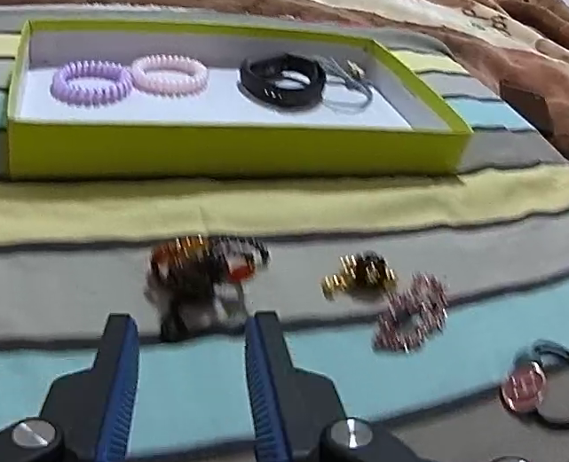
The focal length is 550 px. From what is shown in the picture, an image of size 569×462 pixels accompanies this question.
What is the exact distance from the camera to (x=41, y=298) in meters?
0.202

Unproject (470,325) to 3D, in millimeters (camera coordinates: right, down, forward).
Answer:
(90, 46, 250)

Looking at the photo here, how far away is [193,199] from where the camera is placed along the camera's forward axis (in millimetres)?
270

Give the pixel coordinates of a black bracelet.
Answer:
[281,82]

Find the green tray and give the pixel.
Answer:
(235, 148)

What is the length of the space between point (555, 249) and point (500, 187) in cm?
5.9

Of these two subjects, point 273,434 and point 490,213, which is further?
point 490,213

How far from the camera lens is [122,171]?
0.882 ft

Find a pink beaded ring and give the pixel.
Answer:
(413, 312)

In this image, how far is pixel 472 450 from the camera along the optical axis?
0.639ft

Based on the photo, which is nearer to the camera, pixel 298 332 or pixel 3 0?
pixel 298 332

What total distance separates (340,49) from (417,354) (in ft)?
0.944

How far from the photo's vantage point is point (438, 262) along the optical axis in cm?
28.2

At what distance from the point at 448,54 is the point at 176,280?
1.534 ft

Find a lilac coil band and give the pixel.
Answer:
(90, 83)

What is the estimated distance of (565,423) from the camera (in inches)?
8.30

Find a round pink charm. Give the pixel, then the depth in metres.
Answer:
[522,387], 0.223 metres

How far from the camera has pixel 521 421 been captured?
21.0 centimetres

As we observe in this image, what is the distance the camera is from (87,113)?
0.310 metres

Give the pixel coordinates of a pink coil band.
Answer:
(169, 73)

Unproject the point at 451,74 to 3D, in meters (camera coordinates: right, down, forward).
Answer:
(0.168, -0.148, 0.505)

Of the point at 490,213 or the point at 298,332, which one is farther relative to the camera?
the point at 490,213

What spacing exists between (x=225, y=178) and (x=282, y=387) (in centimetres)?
20.4
